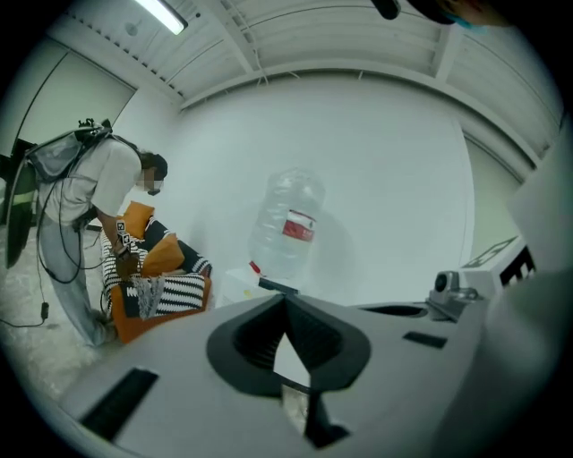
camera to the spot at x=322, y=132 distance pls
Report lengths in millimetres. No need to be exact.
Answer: 826 mm.
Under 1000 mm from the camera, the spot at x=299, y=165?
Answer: Yes.
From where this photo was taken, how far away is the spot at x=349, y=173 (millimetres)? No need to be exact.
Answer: 732 mm.
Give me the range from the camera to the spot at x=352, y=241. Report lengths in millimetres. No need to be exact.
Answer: 681 mm.
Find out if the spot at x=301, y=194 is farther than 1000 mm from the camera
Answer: No.
